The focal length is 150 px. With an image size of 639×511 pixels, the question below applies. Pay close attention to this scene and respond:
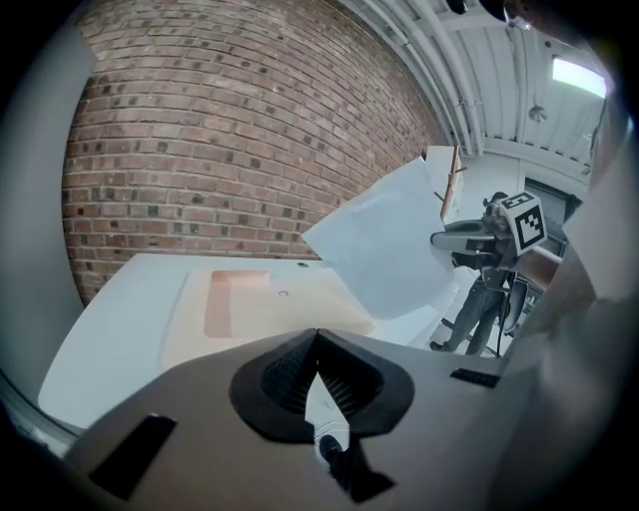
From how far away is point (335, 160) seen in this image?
2.348 feet

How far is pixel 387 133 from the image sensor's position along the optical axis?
82.0 cm

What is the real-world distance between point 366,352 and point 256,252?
695mm

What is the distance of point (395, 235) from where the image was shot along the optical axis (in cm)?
23.1

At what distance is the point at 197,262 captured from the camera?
0.489 meters

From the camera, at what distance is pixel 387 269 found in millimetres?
250

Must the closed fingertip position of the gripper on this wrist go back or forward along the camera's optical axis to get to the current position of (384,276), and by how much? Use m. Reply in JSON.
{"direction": "forward", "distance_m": 0.145}

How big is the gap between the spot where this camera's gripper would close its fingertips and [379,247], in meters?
0.175

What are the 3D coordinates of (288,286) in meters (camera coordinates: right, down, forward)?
(-0.100, 0.109, 0.516)

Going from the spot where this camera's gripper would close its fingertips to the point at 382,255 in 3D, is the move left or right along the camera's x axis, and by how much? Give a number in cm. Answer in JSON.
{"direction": "right", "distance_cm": 10.4}

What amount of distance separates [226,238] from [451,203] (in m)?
1.788

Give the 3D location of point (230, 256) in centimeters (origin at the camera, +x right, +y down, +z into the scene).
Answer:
(-38.5, 0.6, 61.9)

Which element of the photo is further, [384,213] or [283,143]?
[283,143]

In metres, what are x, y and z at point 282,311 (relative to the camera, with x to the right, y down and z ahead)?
(-0.093, 0.151, 0.384)

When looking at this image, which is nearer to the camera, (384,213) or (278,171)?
(384,213)

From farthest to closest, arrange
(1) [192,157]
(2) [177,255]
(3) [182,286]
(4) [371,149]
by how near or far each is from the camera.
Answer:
(4) [371,149] → (2) [177,255] → (1) [192,157] → (3) [182,286]

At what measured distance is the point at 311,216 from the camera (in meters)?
0.768

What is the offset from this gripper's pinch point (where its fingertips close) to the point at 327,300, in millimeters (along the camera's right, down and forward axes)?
(29, 97, 377)

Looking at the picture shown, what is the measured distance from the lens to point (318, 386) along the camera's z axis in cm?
22.0

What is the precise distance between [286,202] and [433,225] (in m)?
0.601

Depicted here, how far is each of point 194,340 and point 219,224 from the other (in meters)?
0.496

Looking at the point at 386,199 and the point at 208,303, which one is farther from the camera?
the point at 208,303

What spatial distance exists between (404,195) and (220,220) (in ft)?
2.075

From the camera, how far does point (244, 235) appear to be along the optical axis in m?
0.624

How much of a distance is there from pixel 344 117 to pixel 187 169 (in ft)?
2.595

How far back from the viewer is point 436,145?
4.074 feet

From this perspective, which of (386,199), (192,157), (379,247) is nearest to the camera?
(386,199)
